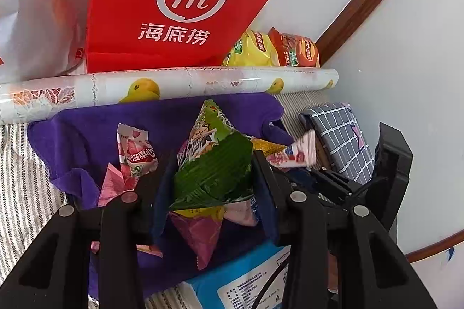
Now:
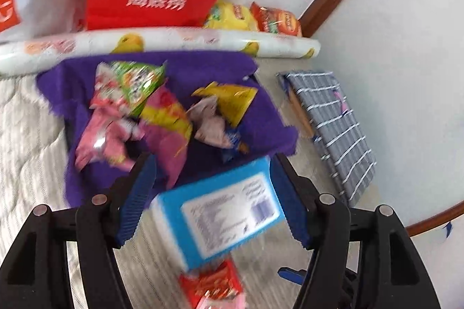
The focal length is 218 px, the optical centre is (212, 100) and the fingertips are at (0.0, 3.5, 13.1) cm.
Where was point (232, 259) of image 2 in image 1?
out of view
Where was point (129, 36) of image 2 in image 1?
[142, 82]
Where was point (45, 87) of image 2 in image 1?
[40, 143]
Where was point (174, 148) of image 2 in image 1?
[205, 230]
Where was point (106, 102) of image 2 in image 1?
[118, 172]
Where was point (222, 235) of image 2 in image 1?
[256, 308]
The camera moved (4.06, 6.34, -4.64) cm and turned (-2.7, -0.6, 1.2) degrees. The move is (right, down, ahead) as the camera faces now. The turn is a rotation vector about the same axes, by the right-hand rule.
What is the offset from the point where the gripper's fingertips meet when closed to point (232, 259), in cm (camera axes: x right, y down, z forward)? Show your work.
Same point in image 1: out of view, so can't triangulate
Depth ≈ 23.4 cm
Right of the camera ≈ 2.6 cm
Down from the camera ≈ 21.3 cm
Offset = (right, down, depth) − fingertips = (2.6, 21.3, 23.4) − (0.0, 3.5, 13.1) = (2.6, 17.8, 10.3) cm
Between the fingers? no
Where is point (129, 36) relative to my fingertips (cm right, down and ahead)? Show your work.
Same point in image 1: (142, 82)
Lens distortion: too large to triangulate
Depth ≈ 29.4 cm
Right of the camera ≈ -12.2 cm
Down from the camera ≈ -9.5 cm
Offset = (right, down, depth) − fingertips = (-12.2, -9.5, 29.4) − (0.0, 3.5, 13.1) = (-12.2, -13.0, 16.3) cm
Between the fingers? no
